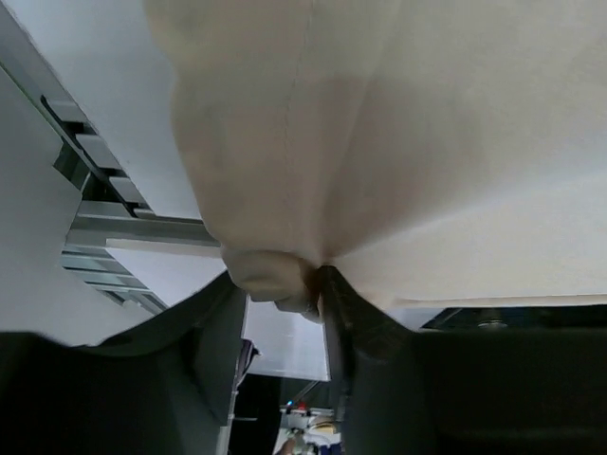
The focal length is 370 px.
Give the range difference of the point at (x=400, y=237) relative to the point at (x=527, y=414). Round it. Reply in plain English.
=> Just about 4 inches.
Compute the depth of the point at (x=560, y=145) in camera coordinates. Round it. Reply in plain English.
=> I'd say 4 inches.
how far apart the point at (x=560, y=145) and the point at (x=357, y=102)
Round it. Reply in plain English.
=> My estimate is 2 inches.
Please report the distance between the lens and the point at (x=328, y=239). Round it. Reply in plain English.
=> Around 5 inches.
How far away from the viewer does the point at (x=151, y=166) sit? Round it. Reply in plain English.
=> Roughly 5 inches from the viewpoint.
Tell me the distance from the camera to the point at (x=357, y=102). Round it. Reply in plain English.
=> Roughly 4 inches from the viewpoint.
